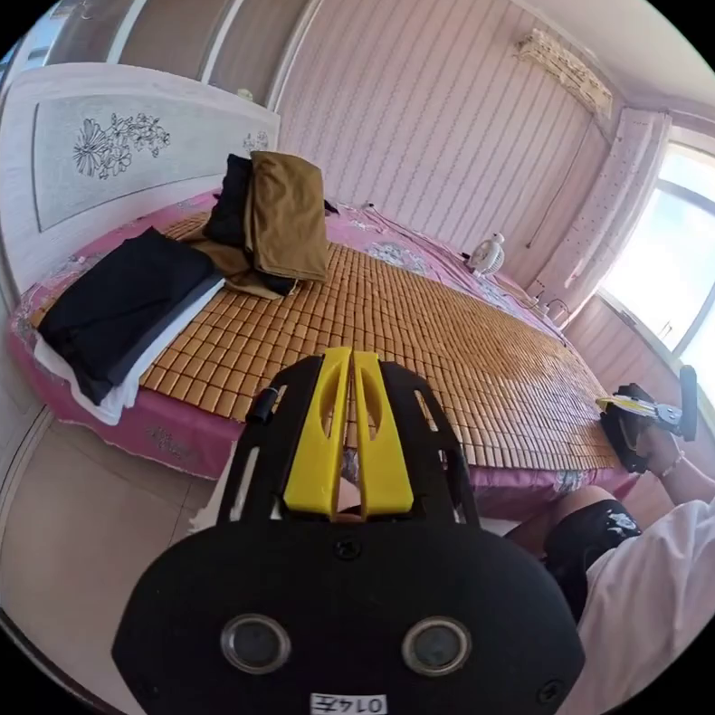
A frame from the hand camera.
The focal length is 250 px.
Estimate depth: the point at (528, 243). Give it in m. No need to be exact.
~2.01 meters

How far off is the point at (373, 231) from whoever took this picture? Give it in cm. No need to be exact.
~149 centimeters

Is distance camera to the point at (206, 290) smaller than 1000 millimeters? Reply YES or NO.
YES

